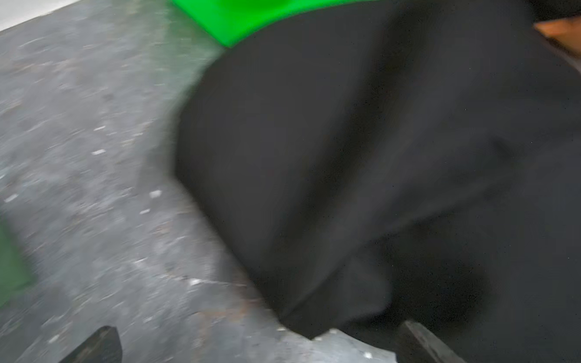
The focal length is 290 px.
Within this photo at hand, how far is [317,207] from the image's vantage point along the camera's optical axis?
0.173m

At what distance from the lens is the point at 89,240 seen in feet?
0.681

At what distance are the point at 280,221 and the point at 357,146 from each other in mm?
61

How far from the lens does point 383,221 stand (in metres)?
0.170

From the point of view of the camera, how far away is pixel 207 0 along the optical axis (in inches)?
11.00

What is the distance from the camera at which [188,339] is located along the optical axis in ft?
0.610

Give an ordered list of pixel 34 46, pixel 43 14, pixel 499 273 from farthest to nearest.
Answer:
pixel 43 14
pixel 34 46
pixel 499 273

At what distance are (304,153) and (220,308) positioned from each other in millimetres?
116

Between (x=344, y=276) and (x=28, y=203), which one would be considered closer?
(x=344, y=276)

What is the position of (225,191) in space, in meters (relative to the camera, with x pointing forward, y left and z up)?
(0.179, 0.041, -0.006)

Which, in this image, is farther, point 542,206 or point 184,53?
point 184,53

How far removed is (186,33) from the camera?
0.346 meters

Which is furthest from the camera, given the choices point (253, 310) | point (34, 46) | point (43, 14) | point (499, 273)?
point (43, 14)

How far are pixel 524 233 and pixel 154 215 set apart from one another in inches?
9.48

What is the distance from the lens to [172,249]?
21.4 cm

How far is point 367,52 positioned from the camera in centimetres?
19.6

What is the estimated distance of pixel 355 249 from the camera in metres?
0.171

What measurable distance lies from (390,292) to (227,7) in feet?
0.837

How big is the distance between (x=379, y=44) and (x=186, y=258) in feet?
0.634

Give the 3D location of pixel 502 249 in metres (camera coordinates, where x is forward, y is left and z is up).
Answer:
(0.170, -0.112, -0.034)

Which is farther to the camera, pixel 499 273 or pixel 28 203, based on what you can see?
pixel 28 203

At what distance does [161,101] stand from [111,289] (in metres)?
0.175

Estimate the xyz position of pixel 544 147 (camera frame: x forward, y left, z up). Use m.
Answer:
(0.179, -0.140, 0.018)
